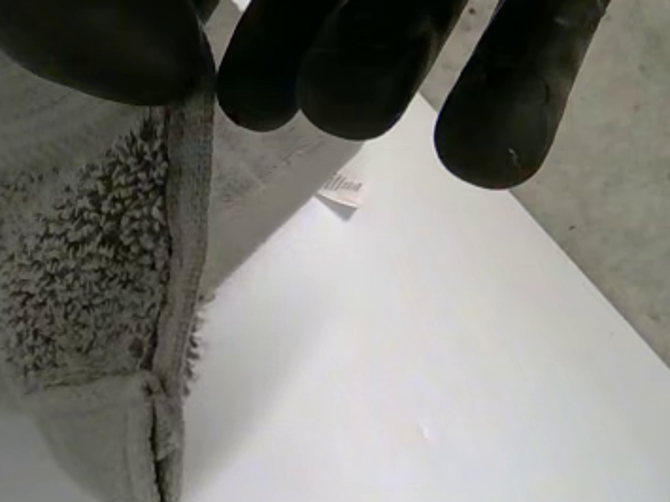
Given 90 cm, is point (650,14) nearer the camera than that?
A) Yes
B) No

A) Yes

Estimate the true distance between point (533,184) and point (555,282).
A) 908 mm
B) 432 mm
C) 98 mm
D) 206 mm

C) 98 mm

